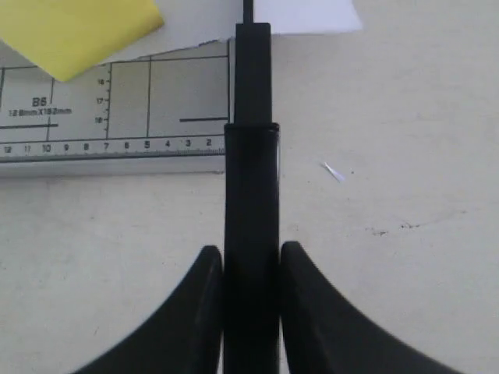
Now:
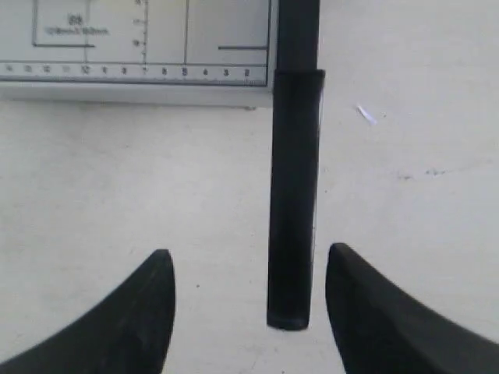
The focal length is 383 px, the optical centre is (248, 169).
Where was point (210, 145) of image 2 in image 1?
[179, 212]
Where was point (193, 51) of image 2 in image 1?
[155, 125]
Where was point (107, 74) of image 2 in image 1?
[69, 151]
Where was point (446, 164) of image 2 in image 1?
[417, 218]
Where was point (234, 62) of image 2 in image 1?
[196, 133]
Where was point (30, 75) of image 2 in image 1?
out of view
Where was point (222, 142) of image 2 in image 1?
[192, 208]
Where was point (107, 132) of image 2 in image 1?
[73, 206]
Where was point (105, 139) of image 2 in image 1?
[72, 213]
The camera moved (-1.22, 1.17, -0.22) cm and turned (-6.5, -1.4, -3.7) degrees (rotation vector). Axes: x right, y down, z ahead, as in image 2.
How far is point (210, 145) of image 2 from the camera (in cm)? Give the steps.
Match in image 1: (179, 212)
Lens distortion: small
With the camera's turn undone = (179, 212) rotated by (6.5, 1.4, 3.7) degrees = (188, 164)
Disparity in x = 188 - 210 = -22 px
Pixels from centre = 188 - 248 = -60 px
Depth = (focal length * move right - pixels from centre * move ahead) / disparity = (383 * (-1.22) - (-60) * (-0.22)) / (-22) = (-467.26 - 13.2) / (-22) = -480.46 / (-22) = 21.8 cm
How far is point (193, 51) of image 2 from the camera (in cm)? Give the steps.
Match in image 1: (155, 125)
Lens distortion: small
With the camera's turn undone = (155, 125) rotated by (6.5, 1.4, 3.7) degrees = (168, 75)
Disparity in x = 168 - 193 = -25 px
Pixels from centre = 168 - 248 = -80 px
Depth = (focal length * move right - pixels from centre * move ahead) / disparity = (383 * (-1.22) - (-80) * (-0.22)) / (-25) = (-467.26 - 17.6) / (-25) = -484.86 / (-25) = 19.4 cm
